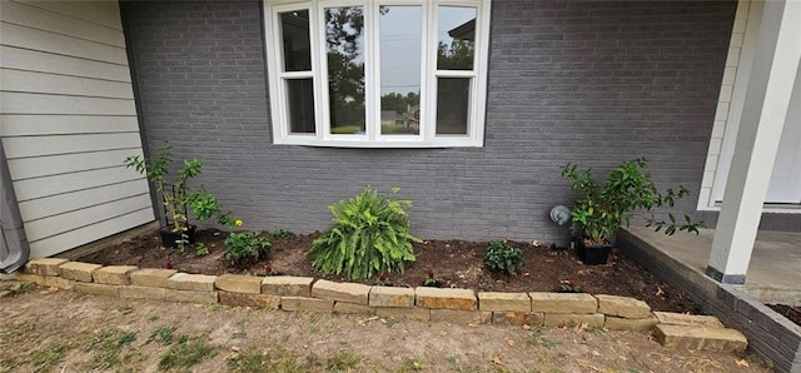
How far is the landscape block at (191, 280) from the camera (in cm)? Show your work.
Opposite edges: (167, 280), (214, 283)
Real size ~ 36.3 cm
Apparent size = sqrt((214 - 167)**2 + (283 - 280)**2) = 47 px
Focal length ~ 330 px
Depth = focal length * real size / apparent size = 330 * 36.3 / 47 = 254.9 cm
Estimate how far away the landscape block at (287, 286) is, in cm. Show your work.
Opposite edges: (260, 285), (311, 287)
Real size ~ 37.3 cm
Apparent size = sqrt((311 - 260)**2 + (287 - 285)**2) = 51 px
Depth = focal length * real size / apparent size = 330 * 37.3 / 51 = 241.4 cm
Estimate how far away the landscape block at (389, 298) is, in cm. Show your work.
Opposite edges: (369, 296), (415, 297)
Real size ~ 32.5 cm
Apparent size = sqrt((415 - 369)**2 + (297 - 296)**2) = 46 px
Depth = focal length * real size / apparent size = 330 * 32.5 / 46 = 233.2 cm
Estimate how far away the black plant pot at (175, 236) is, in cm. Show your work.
Opposite edges: (160, 238), (195, 236)
Real size ~ 35.3 cm
Apparent size = sqrt((195 - 160)**2 + (238 - 236)**2) = 35 px
Depth = focal length * real size / apparent size = 330 * 35.3 / 35 = 332.8 cm
